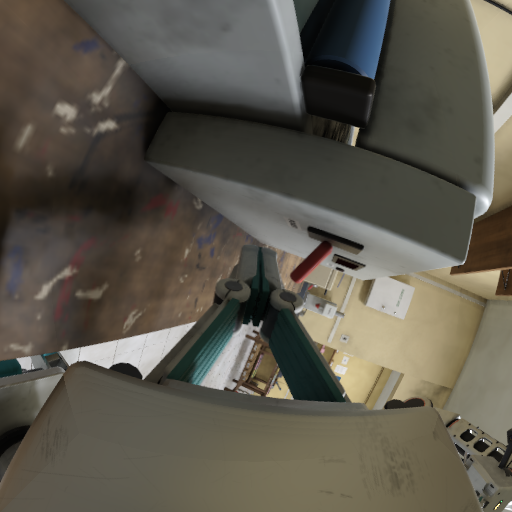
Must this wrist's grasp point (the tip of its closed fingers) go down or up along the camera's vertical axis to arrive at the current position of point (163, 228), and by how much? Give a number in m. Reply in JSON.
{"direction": "up", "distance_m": 0.033}

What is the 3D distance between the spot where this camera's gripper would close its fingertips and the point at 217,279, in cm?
19.1

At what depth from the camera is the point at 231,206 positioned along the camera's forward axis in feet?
0.699

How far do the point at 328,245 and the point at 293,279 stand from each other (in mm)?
33

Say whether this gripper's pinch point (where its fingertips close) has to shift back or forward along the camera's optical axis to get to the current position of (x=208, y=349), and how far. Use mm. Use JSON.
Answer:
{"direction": "back", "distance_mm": 84}

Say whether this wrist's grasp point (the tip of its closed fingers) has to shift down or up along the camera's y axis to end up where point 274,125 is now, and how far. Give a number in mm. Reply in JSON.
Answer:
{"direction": "up", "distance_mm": 85}

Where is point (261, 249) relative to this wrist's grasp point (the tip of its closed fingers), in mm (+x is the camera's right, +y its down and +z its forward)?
(4, -15, 5)

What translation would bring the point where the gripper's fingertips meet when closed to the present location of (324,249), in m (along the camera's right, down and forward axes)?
(0.045, -0.015, -0.003)

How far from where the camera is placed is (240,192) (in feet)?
0.500

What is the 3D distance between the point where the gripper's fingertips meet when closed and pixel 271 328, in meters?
0.054

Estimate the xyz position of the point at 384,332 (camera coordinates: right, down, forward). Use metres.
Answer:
(1.407, 0.838, 2.547)

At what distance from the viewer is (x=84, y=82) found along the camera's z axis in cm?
9.1

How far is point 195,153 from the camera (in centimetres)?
14.3

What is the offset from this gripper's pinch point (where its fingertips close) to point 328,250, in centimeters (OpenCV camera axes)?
(4.8, -1.4, -0.3)

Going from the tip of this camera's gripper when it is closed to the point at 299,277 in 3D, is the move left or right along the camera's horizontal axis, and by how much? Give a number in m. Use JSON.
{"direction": "right", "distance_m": 0.029}

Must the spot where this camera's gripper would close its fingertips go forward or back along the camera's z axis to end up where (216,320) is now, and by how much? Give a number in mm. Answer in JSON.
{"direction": "back", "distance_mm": 73}

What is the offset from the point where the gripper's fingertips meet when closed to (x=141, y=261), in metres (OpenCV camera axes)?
(-0.090, -0.006, 0.021)

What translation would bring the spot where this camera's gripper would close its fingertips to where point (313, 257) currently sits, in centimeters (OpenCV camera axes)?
(3.8, -0.9, -0.1)
